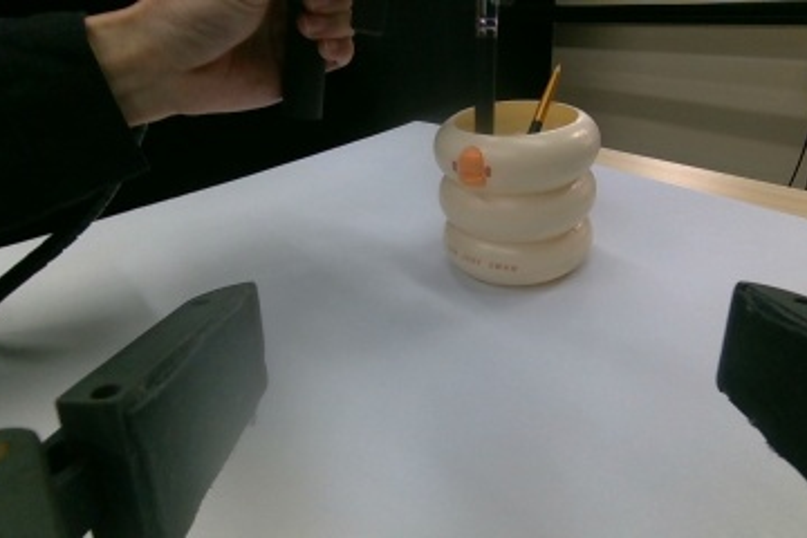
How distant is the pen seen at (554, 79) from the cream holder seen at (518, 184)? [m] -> approx. 0.100m
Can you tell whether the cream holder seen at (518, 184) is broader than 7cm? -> yes
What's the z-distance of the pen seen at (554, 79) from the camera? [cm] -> approx. 32.5cm
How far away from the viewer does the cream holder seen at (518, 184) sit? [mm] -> approx. 274mm
